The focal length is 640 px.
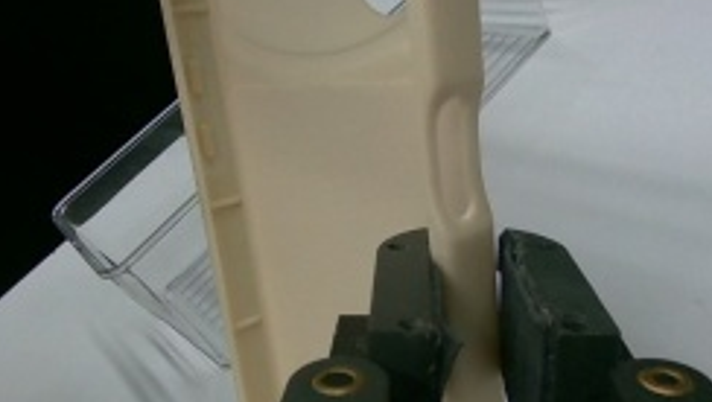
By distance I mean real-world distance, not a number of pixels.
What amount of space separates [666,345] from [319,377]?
0.15 m

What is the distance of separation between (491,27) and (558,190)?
0.16 meters

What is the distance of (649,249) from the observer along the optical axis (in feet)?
0.71

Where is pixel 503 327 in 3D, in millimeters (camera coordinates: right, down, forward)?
(22, 19, 90)

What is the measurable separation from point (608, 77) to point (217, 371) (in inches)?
8.97

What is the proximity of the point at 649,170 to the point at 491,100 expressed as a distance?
0.349 feet

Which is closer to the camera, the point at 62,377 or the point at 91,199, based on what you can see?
the point at 91,199

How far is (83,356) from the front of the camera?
352 millimetres

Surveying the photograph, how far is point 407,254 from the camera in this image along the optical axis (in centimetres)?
9.2

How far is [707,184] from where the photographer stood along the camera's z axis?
22.2cm

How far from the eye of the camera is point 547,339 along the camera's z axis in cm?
7.1

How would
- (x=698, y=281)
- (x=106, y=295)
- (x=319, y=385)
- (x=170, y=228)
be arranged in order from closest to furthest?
1. (x=319, y=385)
2. (x=698, y=281)
3. (x=170, y=228)
4. (x=106, y=295)

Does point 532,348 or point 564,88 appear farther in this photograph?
point 564,88

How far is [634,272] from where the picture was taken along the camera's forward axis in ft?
0.69

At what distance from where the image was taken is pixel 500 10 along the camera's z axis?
1.264ft

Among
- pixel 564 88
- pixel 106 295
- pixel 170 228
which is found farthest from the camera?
pixel 106 295

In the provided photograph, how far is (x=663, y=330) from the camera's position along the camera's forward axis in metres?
0.19

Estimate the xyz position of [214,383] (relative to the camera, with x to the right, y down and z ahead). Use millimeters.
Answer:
(-62, 81, 282)

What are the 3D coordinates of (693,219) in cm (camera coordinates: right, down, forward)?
(11.9, 0.6, 21.4)

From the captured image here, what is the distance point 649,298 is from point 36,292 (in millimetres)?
391

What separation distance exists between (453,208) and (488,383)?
0.090 ft

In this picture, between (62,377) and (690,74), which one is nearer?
(690,74)

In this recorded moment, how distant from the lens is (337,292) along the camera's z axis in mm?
155
